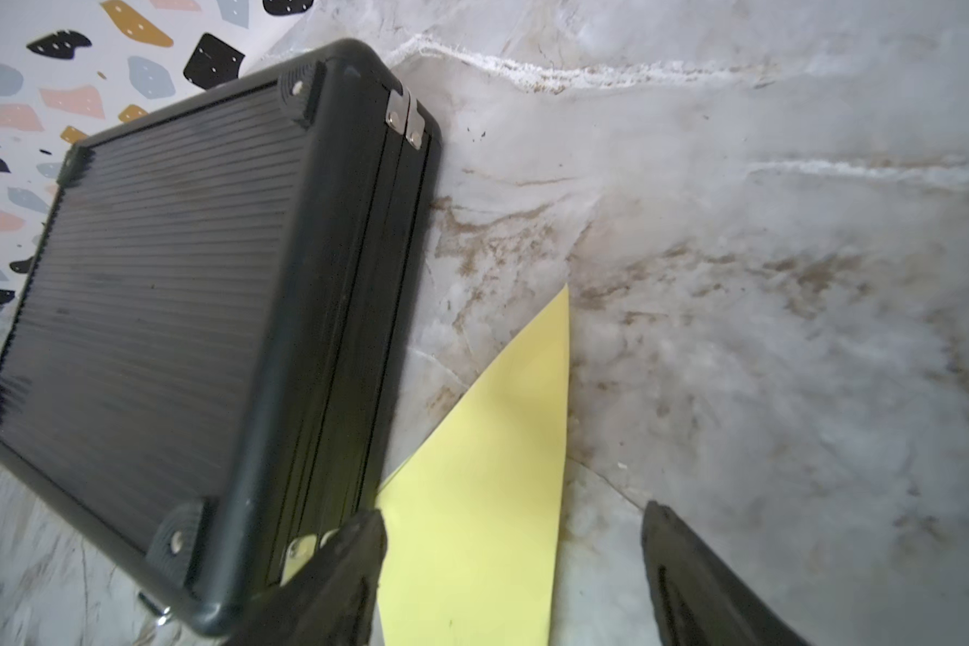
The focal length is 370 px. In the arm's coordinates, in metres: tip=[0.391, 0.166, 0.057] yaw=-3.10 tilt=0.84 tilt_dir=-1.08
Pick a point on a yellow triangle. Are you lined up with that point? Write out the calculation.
Yellow triangle: at (469, 504)
Where the gripper would land if it went straight down: (569, 499)
Offset right in the picture ≈ -0.040 m
Offset up in the picture ≈ -0.004 m
Picture right, in the arm's axes = (cos(yaw), sin(yaw)) = (cos(-3.10), sin(-3.10)) = (-0.999, -0.042)
Picture up, in the arm's axes = (-sin(yaw), cos(yaw)) = (0.042, -0.999)
Move = offset right * picture right + offset up * picture up = -0.040 * (-0.999, -0.042) + (-0.004) * (0.042, -0.999) = (0.040, 0.006) m
Goal = tip + move = (0.391, 0.166) + (0.040, 0.006) = (0.431, 0.172) m
Distance to move = sqrt(0.040^2 + 0.006^2) = 0.040 m
Lined up (within 0.02 m)? 0.040 >= 0.02, so no
